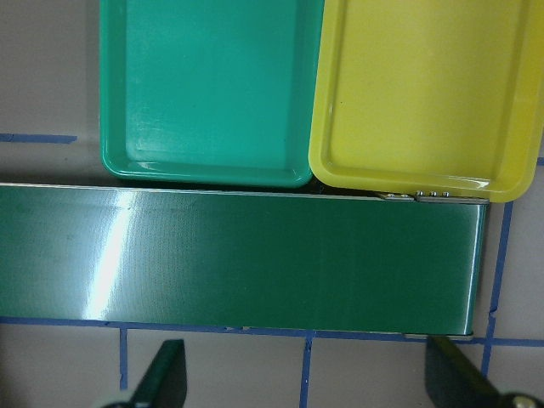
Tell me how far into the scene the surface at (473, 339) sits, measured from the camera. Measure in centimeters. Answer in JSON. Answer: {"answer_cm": 52.0}
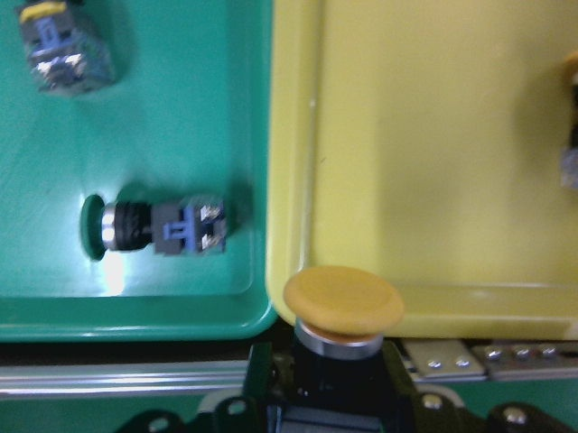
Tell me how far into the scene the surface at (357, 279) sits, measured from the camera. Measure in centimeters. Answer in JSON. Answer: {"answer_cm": 16.4}
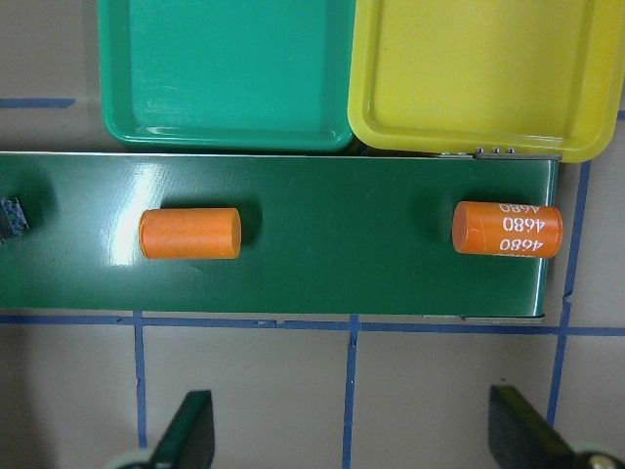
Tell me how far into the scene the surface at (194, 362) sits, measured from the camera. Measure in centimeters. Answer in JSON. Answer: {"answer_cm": 52.2}
